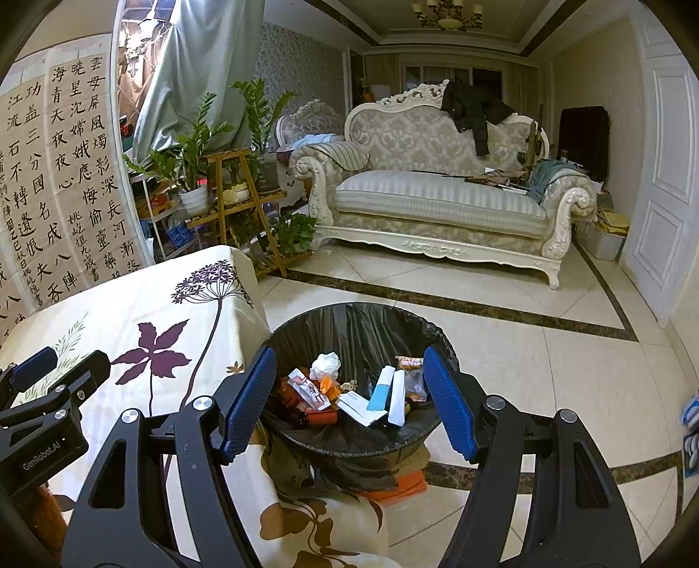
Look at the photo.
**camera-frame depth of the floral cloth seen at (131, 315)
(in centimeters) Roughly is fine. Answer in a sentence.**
In camera coordinates, the floral cloth seen at (131, 315) has a depth of 32 cm.

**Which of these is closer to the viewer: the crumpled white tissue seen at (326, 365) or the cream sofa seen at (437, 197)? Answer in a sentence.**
Of the crumpled white tissue seen at (326, 365) and the cream sofa seen at (437, 197), nearest the camera position is the crumpled white tissue.

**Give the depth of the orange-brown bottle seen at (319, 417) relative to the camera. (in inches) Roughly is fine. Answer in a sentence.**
Along the camera's viewing axis, the orange-brown bottle seen at (319, 417) is 13 in out.

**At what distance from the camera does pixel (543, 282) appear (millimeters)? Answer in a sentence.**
The distance between the lens and pixel (543, 282) is 1372 mm.

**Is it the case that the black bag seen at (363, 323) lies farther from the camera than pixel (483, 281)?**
No

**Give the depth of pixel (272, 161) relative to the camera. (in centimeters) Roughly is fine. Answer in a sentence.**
The z-distance from the camera to pixel (272, 161) is 128 cm.

